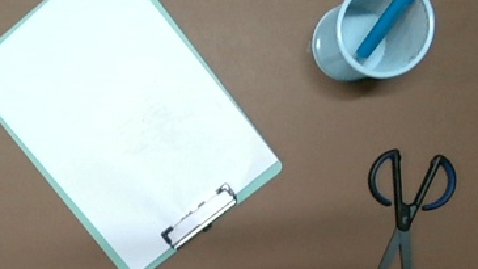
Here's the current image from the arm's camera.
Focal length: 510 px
Which image half, left or right, should the arm drop a lid in so it is on the other side from the part of the clipboard at <104, 93>?

Right.

Which image direction, right or left, takes a centred tool toward the clipboard at <104, 93>?

Left.

